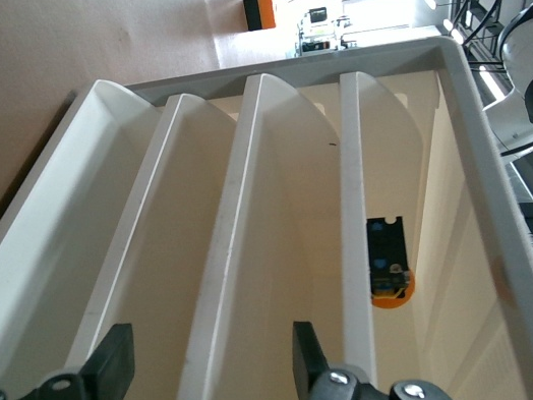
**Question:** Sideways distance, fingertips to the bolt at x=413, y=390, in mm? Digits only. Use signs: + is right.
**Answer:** +56

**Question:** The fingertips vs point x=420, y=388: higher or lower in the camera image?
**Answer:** higher

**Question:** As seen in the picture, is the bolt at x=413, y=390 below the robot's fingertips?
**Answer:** yes

